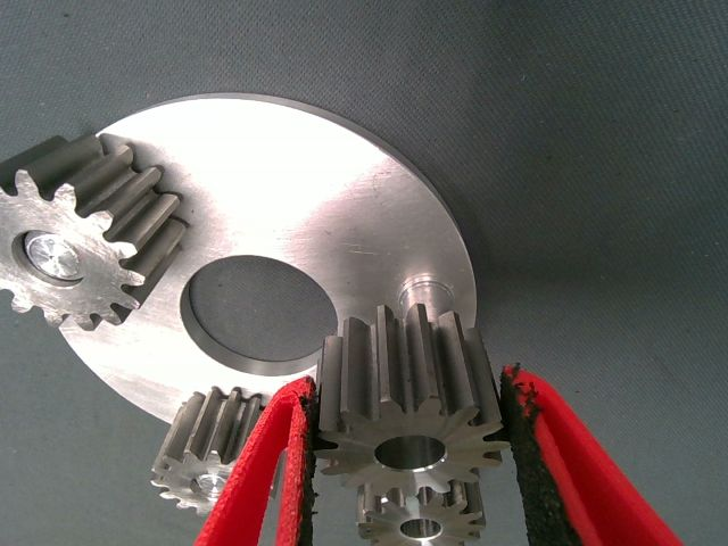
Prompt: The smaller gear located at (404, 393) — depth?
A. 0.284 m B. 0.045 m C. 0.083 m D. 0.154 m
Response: C

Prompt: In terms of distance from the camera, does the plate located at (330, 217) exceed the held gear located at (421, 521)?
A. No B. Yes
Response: A

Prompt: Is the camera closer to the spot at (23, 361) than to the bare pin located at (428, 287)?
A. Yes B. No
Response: B

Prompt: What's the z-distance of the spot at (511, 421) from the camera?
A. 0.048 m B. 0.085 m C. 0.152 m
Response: B

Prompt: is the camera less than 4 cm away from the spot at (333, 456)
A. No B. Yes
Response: A

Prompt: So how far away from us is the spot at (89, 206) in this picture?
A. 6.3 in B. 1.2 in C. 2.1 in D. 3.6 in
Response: D

